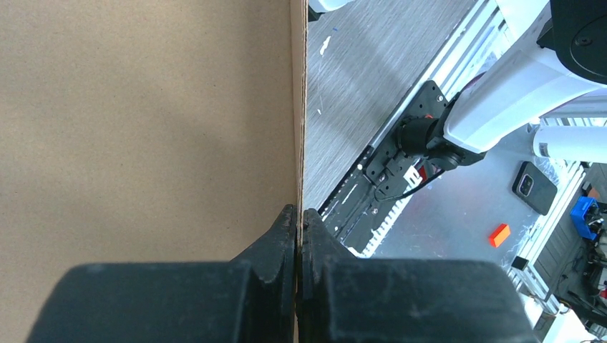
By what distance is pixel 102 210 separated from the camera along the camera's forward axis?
0.527 ft

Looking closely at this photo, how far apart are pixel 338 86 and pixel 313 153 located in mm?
105

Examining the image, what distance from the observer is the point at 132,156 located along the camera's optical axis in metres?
0.161

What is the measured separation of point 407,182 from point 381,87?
0.545 feet

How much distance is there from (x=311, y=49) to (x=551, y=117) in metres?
0.577

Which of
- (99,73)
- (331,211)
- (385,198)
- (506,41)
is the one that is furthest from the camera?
(506,41)

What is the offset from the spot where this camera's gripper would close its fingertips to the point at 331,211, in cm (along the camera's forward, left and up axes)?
(32.3, -4.5, -4.1)

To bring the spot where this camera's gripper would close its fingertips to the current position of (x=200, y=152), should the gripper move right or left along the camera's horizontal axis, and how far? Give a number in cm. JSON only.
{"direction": "left", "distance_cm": 5.4}

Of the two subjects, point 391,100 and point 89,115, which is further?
point 391,100

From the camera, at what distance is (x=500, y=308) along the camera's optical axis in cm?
3.0

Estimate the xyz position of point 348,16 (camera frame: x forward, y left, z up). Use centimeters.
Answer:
(43.5, -6.4, 22.3)

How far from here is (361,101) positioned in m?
0.467

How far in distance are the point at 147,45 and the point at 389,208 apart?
44.4 cm

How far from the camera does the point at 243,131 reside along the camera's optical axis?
17.1cm

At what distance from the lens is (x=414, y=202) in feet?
1.791

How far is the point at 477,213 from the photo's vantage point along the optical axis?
2.067 feet

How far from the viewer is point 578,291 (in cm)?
265.6

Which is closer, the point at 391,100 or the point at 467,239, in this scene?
the point at 391,100

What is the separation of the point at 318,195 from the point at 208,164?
0.301 meters

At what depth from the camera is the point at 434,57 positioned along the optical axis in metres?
0.520

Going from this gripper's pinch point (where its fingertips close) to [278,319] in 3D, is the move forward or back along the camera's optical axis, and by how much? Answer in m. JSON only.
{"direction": "back", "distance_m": 0.093}

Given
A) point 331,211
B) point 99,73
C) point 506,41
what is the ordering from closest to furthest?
point 99,73 → point 331,211 → point 506,41

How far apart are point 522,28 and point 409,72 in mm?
271

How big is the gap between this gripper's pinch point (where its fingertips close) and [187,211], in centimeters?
6.6

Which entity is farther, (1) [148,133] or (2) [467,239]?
(2) [467,239]

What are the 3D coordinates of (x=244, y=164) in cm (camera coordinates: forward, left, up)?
(17.3, 3.3, 0.5)

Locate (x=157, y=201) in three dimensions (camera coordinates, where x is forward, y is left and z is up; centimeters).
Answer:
(16.7, 7.9, -1.5)
